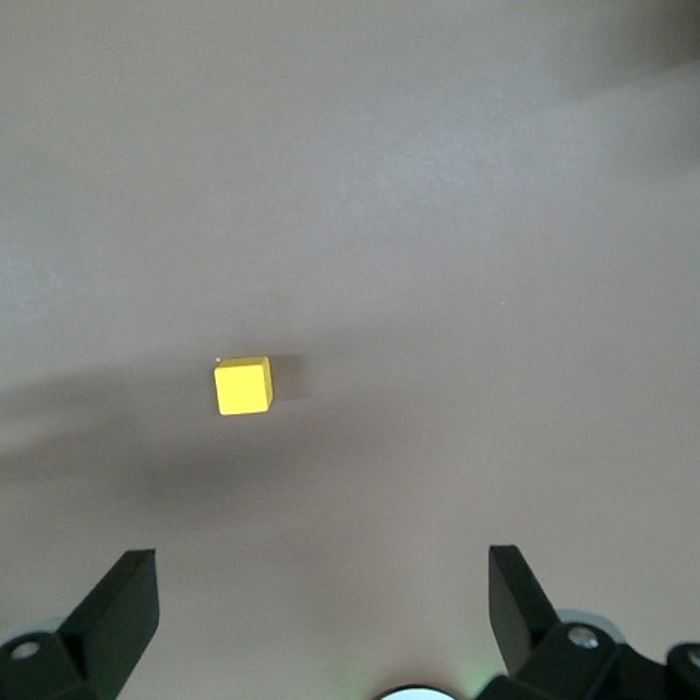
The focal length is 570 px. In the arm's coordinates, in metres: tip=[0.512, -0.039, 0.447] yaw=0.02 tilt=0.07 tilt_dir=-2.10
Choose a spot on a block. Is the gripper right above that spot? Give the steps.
Block: pixel (244, 387)
Where the gripper would land: (362, 334)
Gap right in the image ≈ -0.116 m
Gap up in the image ≈ -0.044 m
Image right, in the arm's axes = (cos(yaw), sin(yaw)) = (cos(0.02), sin(0.02)) = (1.000, 0.020)
Image up, in the arm's axes = (-sin(yaw), cos(yaw)) = (-0.020, 1.000)
Move = gap right · image right + gap up · image up = -0.116 · (1.000, 0.020) + (-0.044) · (-0.020, 1.000) = (-0.115, -0.046) m
Target = tip + move = (0.512, -0.039) + (-0.115, -0.046) = (0.397, -0.085) m
Length of the move = √((-0.115)² + (-0.046)²) = 0.124 m
Lined up (within 0.02 m)? 0.124 ≥ 0.02, so no
